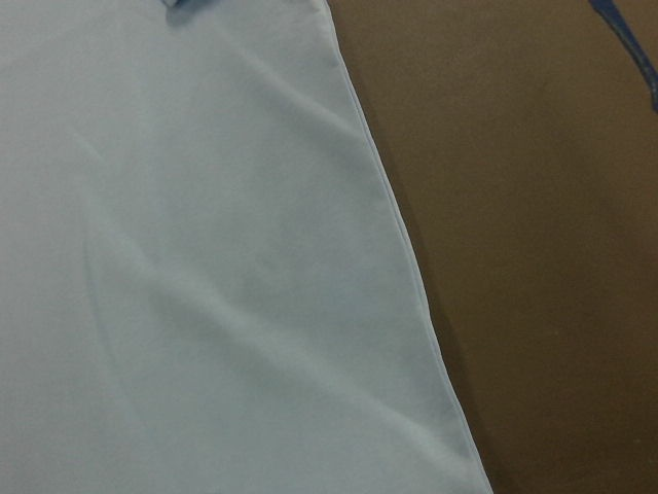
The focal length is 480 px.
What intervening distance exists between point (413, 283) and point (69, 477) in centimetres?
22.7

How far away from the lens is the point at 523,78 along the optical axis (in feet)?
0.827

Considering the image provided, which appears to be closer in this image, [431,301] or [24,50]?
[431,301]

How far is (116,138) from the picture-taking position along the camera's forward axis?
0.323 metres

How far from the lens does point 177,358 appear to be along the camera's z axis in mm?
272

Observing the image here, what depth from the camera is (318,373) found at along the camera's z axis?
0.807ft

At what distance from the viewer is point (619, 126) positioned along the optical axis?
0.763ft

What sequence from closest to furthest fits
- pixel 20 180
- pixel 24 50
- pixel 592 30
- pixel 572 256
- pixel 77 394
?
pixel 572 256, pixel 592 30, pixel 77 394, pixel 20 180, pixel 24 50

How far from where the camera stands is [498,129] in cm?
25.0

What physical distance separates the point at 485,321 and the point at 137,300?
0.201 m

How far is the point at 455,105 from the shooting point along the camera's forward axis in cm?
25.9

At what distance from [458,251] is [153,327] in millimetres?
180

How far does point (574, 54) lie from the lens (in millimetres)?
247

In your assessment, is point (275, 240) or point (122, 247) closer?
point (275, 240)

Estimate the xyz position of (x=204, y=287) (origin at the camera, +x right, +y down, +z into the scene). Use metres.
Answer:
(-0.074, 0.025, 0.277)

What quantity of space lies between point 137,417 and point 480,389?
0.620 feet

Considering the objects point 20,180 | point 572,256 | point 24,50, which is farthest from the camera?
point 24,50

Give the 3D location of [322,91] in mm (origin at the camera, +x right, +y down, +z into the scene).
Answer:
(-5, -93, 285)

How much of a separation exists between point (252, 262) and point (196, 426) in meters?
0.094

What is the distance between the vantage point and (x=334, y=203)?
266 millimetres

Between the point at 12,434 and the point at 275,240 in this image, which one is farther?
the point at 12,434

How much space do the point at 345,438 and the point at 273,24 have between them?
0.253m

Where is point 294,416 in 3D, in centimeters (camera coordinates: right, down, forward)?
(-1.8, 8.8, 24.4)
